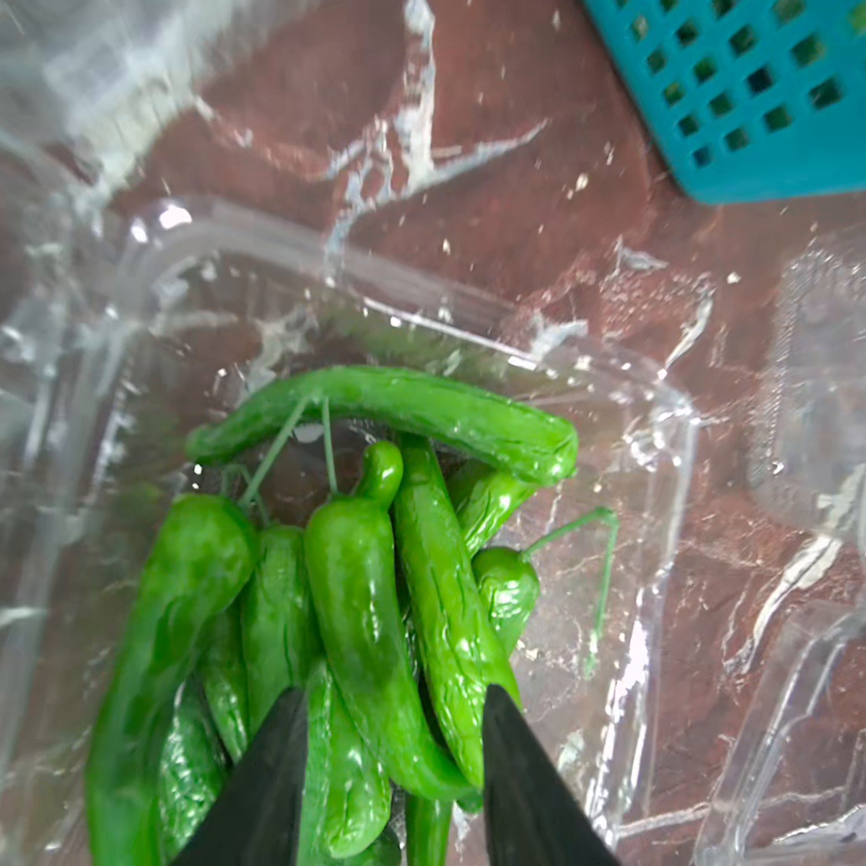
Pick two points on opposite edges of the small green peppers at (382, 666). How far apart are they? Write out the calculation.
Physical size ≈ 7.2 cm
Endpoints: (332, 501), (421, 796)
Size in pixels = √((421 − 332)² + (796 − 501)²) = 308 px
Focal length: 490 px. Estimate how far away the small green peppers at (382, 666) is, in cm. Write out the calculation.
Distance from the camera = focal length × physical size ÷ size in pixels = 490 × 7.2 ÷ 308 = 11.5 cm
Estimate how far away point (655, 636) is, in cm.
18.6
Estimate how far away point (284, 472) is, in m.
0.145
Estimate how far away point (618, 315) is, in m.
0.177
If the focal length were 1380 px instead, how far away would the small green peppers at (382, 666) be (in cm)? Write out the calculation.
Distance from the camera = focal length × physical size ÷ size in pixels = 1380 × 7.2 ÷ 308 = 32.3 cm
